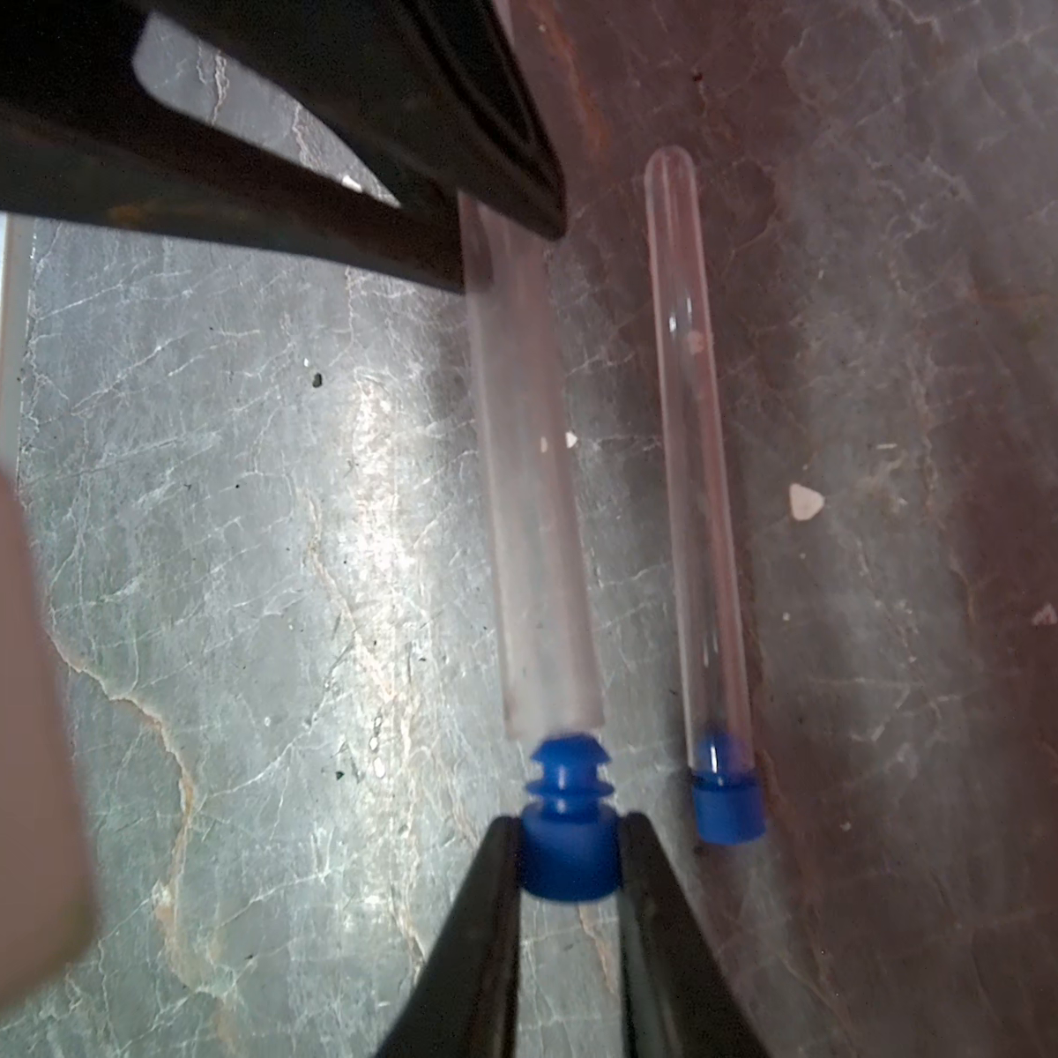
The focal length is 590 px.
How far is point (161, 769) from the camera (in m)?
0.166
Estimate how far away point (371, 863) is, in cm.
15.4
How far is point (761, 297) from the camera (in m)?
0.162
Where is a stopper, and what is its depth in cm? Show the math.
Position in the image: (568, 817)
Edges: (522, 822), (616, 816)
Apparent size = sqrt((616 - 522)**2 + (822 - 816)**2) = 94 px
True size ~ 1.4 cm
Distance = focal length * true size / apparent size = 590 * 1.4 / 94 = 8.8 cm
